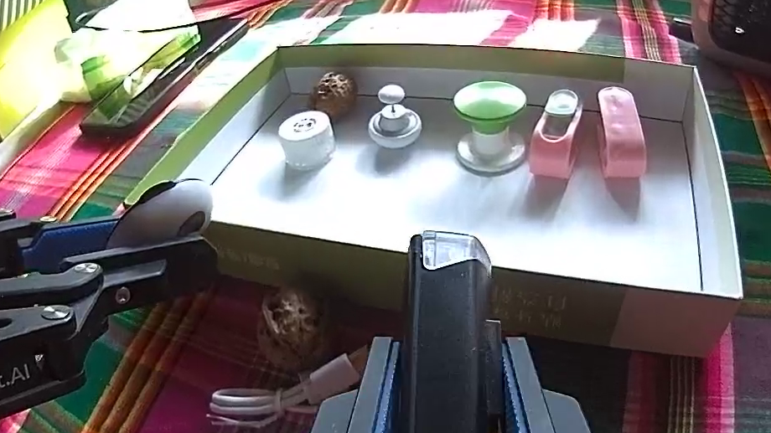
How far from the green-topped stopper located at (488,126) is the black-and-grey round mouse located at (166,209) in centimeters? Roughly is fine.
Answer:
14 cm
Let's figure out how wide the white jar is. Report lengths in centimeters. Roughly is fine.
Answer:
I'd estimate 3 cm.
How far is the green-topped stopper from where the picture was taken in centimeters? Roughly is fine.
Answer:
Looks like 23 cm.
In this picture, how far from the camera is the black-and-grey round mouse in centimeters? Roughly is fine.
Answer:
It's roughly 14 cm from the lens.
Distance from camera: which is greater, the shallow open box or the white jar?
Answer:
It's the white jar.
Distance, the shallow open box located at (715,249) to the brown ball located at (334,93) in centimeters? Roughly is fine.
Answer:
I get 20 cm.
